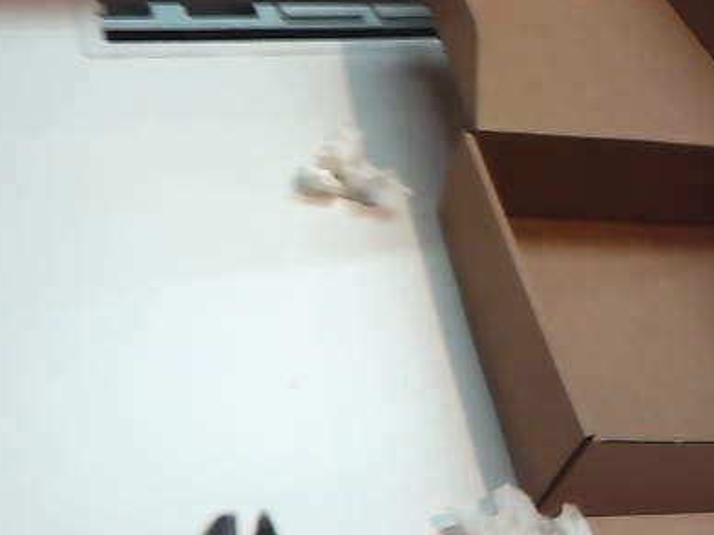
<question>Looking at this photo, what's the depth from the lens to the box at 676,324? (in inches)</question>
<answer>Its depth is about 18.1 in.</answer>
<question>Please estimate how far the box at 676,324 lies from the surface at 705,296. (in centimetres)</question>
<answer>The distance is about 3.5 cm.</answer>
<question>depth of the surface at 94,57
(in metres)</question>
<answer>0.514 m from the camera.</answer>
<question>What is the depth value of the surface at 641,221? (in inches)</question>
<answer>I'd estimate 20.2 in.</answer>
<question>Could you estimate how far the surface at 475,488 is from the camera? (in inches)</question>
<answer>Maybe 14.4 in.</answer>
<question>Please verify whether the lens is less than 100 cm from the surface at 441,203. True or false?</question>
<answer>True.</answer>
